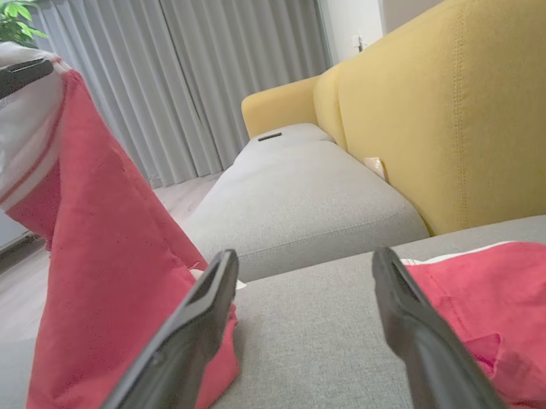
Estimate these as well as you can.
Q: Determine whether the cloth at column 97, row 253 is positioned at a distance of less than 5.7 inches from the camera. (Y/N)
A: N.
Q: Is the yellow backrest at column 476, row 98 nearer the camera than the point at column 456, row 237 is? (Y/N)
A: N.
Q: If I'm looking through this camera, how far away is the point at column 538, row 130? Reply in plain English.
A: It's about 19 inches away.
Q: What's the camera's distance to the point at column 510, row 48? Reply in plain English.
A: 18 inches from the camera.
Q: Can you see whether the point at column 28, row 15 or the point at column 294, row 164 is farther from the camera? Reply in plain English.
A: It's the point at column 28, row 15.
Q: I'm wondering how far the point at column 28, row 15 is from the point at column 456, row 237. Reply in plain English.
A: About 153 inches, straight-line.
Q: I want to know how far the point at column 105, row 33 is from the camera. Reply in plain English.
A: The point at column 105, row 33 sits about 141 inches away.
